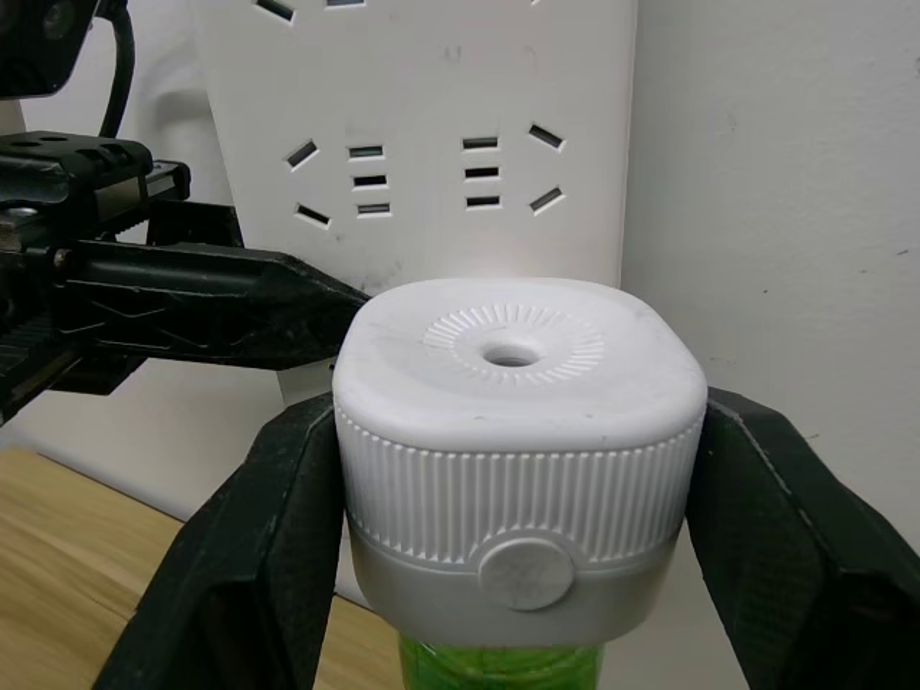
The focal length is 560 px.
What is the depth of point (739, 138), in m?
0.144
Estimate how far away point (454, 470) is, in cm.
7.1
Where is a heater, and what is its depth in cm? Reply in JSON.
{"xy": [521, 439], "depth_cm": 7.0}
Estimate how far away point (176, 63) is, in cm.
21.4
